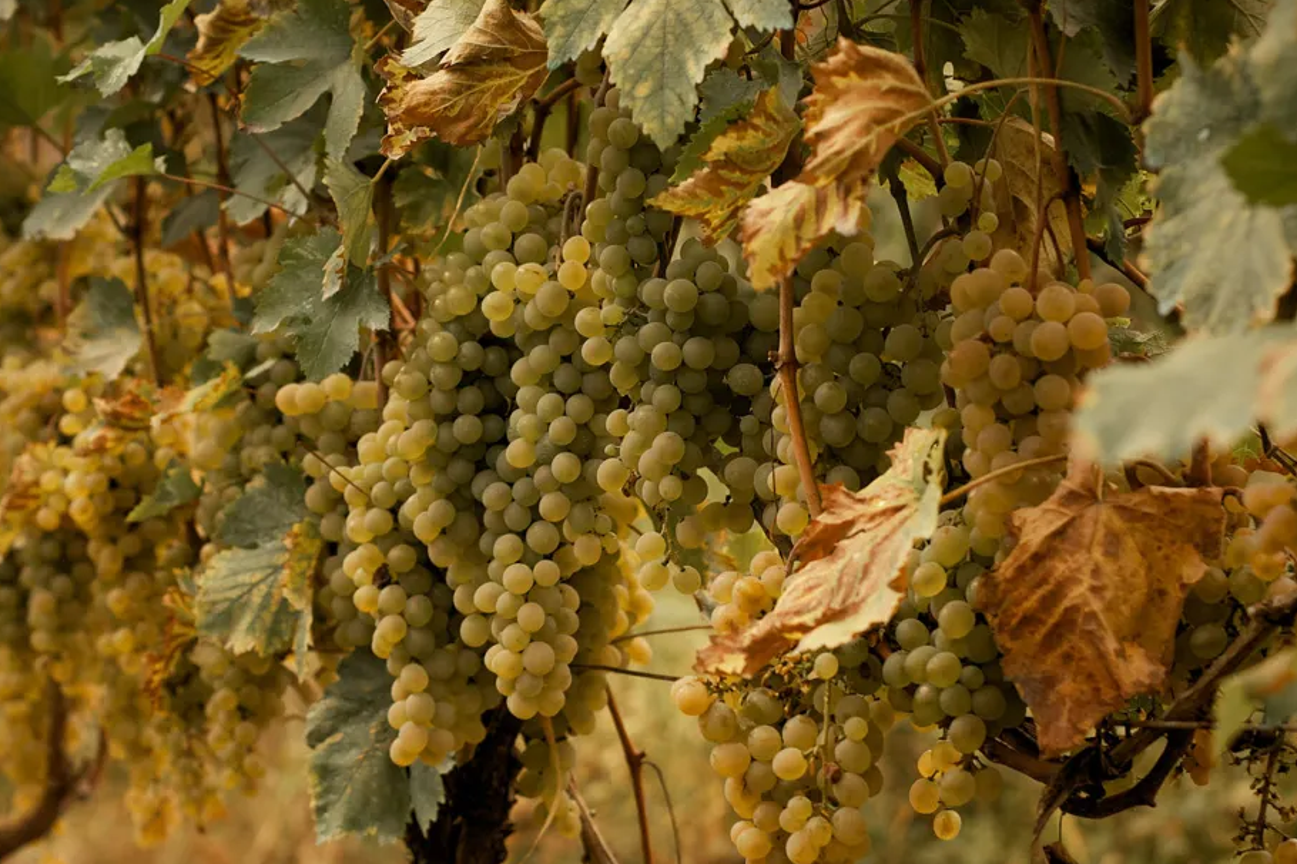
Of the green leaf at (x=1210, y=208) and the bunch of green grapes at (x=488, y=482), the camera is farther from the bunch of green grapes.
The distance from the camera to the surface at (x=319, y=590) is 100.3cm.
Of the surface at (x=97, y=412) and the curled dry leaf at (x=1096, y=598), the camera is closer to the curled dry leaf at (x=1096, y=598).
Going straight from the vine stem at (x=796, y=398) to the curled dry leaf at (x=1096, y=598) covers 13.3cm.
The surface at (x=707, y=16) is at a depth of 75.9cm.
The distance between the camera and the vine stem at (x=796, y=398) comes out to 76.4cm.
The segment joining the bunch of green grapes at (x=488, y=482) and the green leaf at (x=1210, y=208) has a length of 33.9cm.
